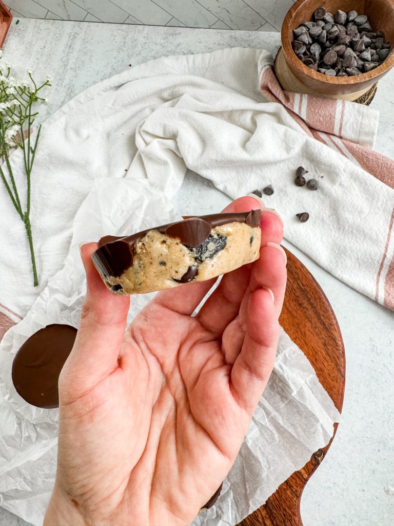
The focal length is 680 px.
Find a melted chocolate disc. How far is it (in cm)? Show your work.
Location: (42, 364)
Edge pixels: (28, 402), (58, 324)
Span in the image = sqrt((58 - 28)**2 + (402 - 324)**2) = 84 px
Real span ~ 6.8 cm
Depth = focal length * real span / span in the image = 680 * 6.8 / 84 = 55.0 cm
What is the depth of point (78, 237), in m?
0.60
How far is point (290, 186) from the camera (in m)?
0.62
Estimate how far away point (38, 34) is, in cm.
70.6
